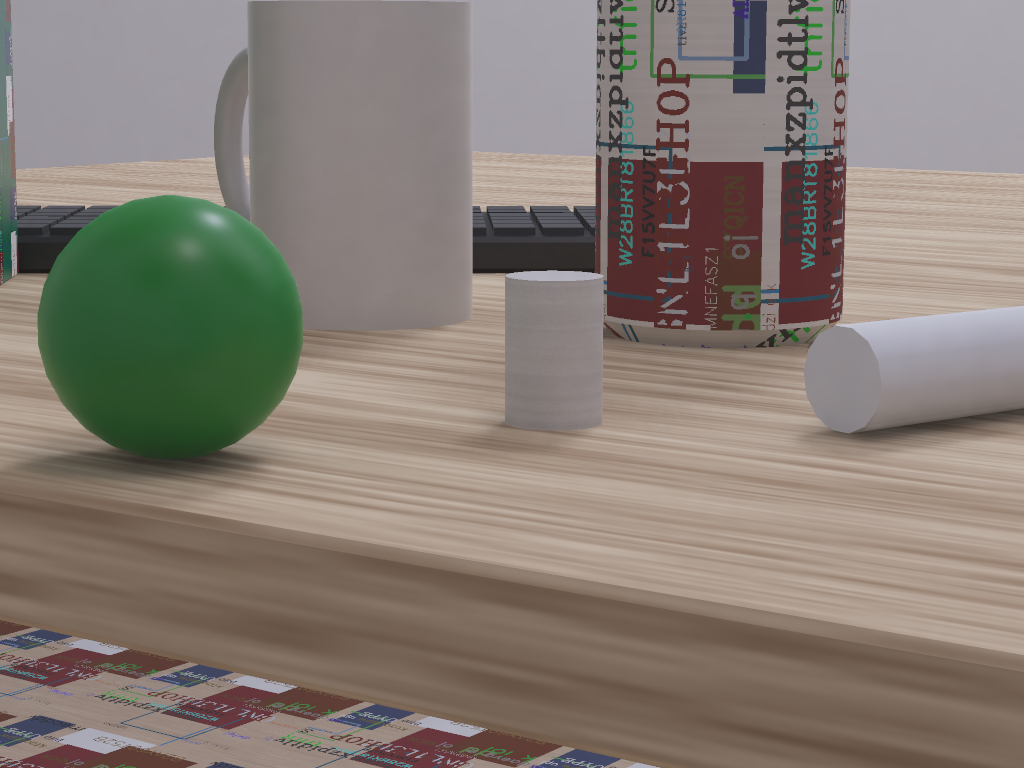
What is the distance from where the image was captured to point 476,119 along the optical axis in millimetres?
3848

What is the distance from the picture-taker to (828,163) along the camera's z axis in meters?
0.666

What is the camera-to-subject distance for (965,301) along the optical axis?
2.575 ft

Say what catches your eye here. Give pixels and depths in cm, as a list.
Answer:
- cylinder [553,350]: 52.4 cm

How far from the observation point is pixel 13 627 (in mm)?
3970

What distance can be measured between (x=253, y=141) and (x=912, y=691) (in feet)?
1.360

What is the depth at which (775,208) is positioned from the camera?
0.656 meters

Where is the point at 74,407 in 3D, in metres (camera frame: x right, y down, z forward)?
(-0.092, 0.005, 0.475)

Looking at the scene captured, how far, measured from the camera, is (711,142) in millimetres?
651

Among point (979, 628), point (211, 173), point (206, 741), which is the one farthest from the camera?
point (206, 741)

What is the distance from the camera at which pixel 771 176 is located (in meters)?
0.654

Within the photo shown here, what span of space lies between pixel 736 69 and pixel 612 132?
0.044 m

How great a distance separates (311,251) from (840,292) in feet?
0.534

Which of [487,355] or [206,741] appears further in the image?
[206,741]

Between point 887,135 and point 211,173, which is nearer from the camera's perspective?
point 211,173

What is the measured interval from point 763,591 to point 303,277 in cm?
35.1

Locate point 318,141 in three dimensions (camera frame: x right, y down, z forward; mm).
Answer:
(-59, -75, 695)

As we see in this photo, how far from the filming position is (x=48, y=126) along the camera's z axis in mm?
4060
